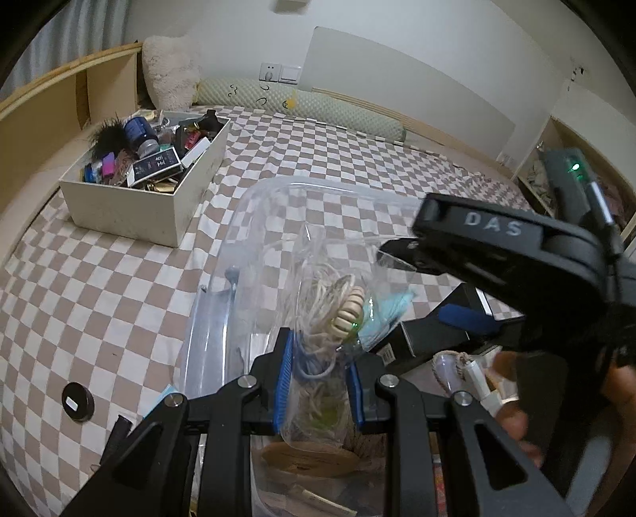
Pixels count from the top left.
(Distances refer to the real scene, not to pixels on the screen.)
### how far away is the point at (226,127) from the point at (262,72)
Answer in a sentence.
A string stretched from the point at (262,72) to the point at (226,127) would measure 61.0 cm.

### Report the depth value at the point at (438,162). Answer in a sentence.
In this image, the depth of the point at (438,162) is roughly 77.8 cm.

### How long would a straight line from the point at (229,122) to the point at (338,119) be? Answer in a sentence.
Measured point to point, the point at (229,122) and the point at (338,119) are 57.0 cm apart.

### Check whether the distance from the camera to the point at (226,127) is below 20 cm. Write 1 for yes and 0 for no.
0

### Is the point at (229,122) more in the foreground than the point at (338,119)? Write 1 for yes and 0 for no.
1

### between the point at (262,72) and the point at (471,147) which is further from camera
Answer in a sentence.
Of the point at (262,72) and the point at (471,147), the more remote from the camera is the point at (471,147).

### Need depth of the point at (165,405) from the camera. Tell me briefly.
The scene depth at the point at (165,405) is 6.1 cm.

